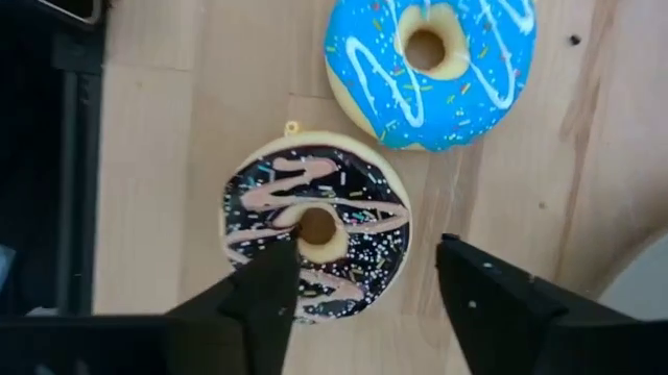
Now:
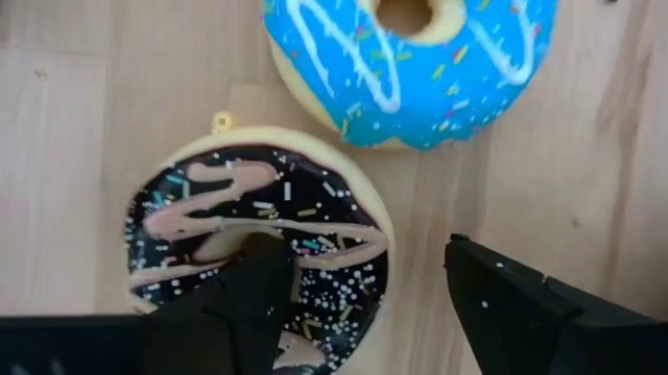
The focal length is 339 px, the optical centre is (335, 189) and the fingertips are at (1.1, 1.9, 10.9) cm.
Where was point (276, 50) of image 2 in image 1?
[334, 79]
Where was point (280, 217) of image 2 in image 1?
[336, 196]
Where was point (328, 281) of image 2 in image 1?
[369, 241]
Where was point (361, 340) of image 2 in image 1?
[389, 282]
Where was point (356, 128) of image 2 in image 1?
[391, 136]
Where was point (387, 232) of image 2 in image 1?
[409, 209]
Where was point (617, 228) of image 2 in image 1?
[570, 208]
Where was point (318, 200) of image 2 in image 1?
[364, 185]
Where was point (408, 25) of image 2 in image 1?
[427, 60]
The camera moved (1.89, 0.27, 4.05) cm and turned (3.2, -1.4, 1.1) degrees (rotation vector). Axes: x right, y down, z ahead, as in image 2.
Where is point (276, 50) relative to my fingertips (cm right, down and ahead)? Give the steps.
In image 1: (334, 79)
Lens distortion: small
With the camera's turn undone = (334, 79) rotated by (-3.2, 1.4, -1.1) degrees = (340, 100)
Disparity in x = 340 - 276 = 64 px
Pixels from centre = 340 - 335 = 5 px
Depth = (focal length * move right - pixels from centre * move ahead) / disparity = (339 * 1.89 - 5 * 4.05) / 64 = (640.71 - 20.25) / 64 = 620.46 / 64 = 9.7 cm
Right of the camera = (x - centre x) * depth / focal length = (276 - 335) * 9.7 / 339 = -1.7 cm
Down from the camera = (y - centre y) * depth / focal length = (50 - 189) * 9.7 / 339 = -4.0 cm
Offset = (right, down, depth) - fingertips = (-1.7, -4.0, 9.7) - (1.1, 1.9, 10.9) = (-2.8, -5.9, -1.2) cm
Between the fingers? no
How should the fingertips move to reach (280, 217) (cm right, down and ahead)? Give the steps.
In image 1: (336, 196)
Lens distortion: small
With the camera's turn undone = (336, 196) rotated by (-3.2, 1.4, -1.1) degrees = (345, 215)
Disparity in x = 345 - 280 = 65 px
Pixels from centre = 345 - 335 = 10 px
Depth = (focal length * move right - pixels from centre * move ahead) / disparity = (339 * 1.89 - 10 * 4.05) / 65 = (640.71 - 40.5) / 65 = 600.21 / 65 = 9.2 cm
Right of the camera = (x - centre x) * depth / focal length = (280 - 335) * 9.2 / 339 = -1.5 cm
Down from the camera = (y - centre y) * depth / focal length = (217 - 189) * 9.2 / 339 = 0.8 cm
Offset = (right, down, depth) - fingertips = (-1.5, 0.8, 9.2) - (1.1, 1.9, 10.9) = (-2.6, -1.1, -1.7) cm
Between the fingers? maybe
